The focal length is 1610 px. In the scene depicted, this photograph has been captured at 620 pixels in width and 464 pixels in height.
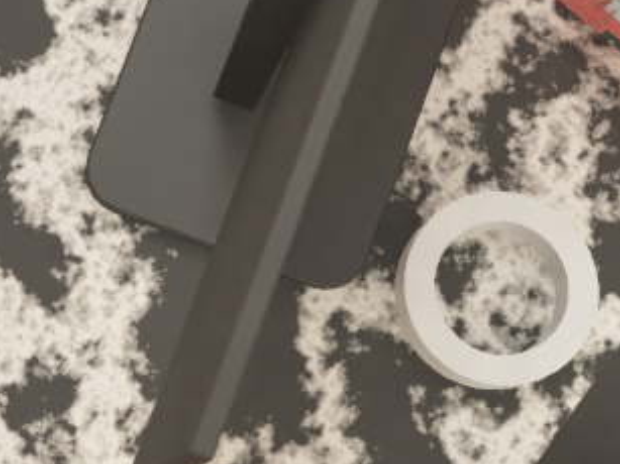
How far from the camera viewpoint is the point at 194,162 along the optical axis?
0.913 meters

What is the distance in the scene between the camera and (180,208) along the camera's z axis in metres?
0.907

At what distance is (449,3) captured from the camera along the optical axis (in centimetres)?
95.7

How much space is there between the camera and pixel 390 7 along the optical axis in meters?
0.951

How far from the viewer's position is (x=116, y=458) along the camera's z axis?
2.901 feet

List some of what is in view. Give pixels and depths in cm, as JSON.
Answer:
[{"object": "monitor", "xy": [209, 120], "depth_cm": 92.0}]

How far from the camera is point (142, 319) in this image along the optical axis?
90.2 centimetres
